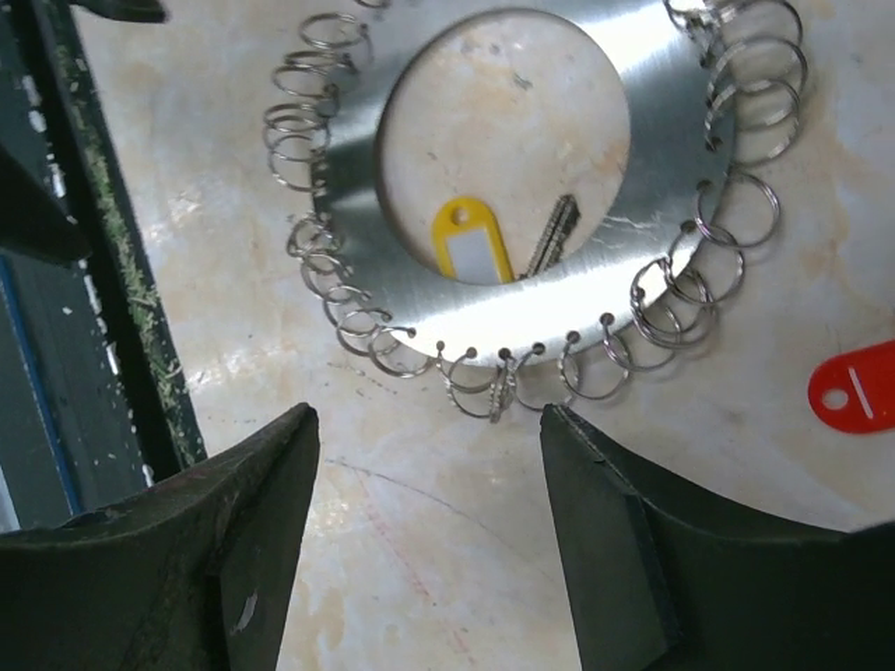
To crop this photo so the red-tagged key at (853, 387) is cut out but the yellow-tagged key at (470, 252) stays in, which side should be trimmed: right or left?
a. left
b. right
b.

To move the red-tagged key at (853, 387) onto the spot of the yellow-tagged key at (470, 252) by the shortest path, which way does it go in the image, left or right?
a. left
b. right
a.

With scissors working up from the picture's bottom, which of the yellow-tagged key at (470, 252) or the red-tagged key at (853, 387) do they reach first?
a. the yellow-tagged key
b. the red-tagged key
b.

A horizontal line sweeps up the photo from the bottom edge. Which of the red-tagged key at (853, 387) or the yellow-tagged key at (470, 252) does it touch first?
a. the yellow-tagged key
b. the red-tagged key
b.

